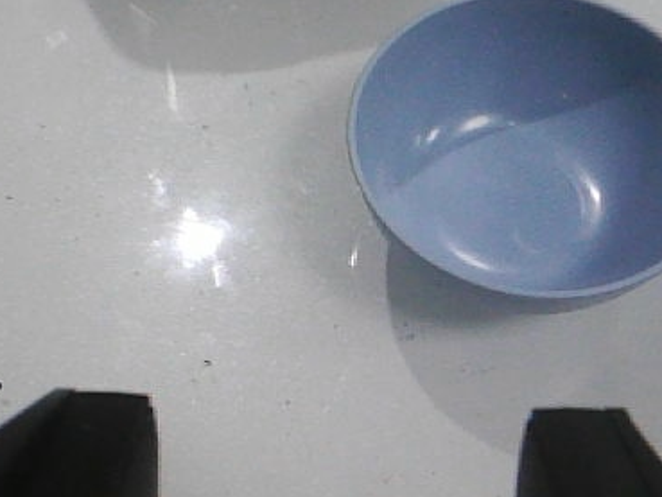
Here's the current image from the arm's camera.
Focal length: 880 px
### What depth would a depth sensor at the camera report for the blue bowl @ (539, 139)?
368 millimeters

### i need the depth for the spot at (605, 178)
356 millimeters

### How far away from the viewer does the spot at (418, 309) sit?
341 millimeters

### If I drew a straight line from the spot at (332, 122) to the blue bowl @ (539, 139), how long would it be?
88 millimeters

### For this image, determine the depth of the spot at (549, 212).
356 millimeters

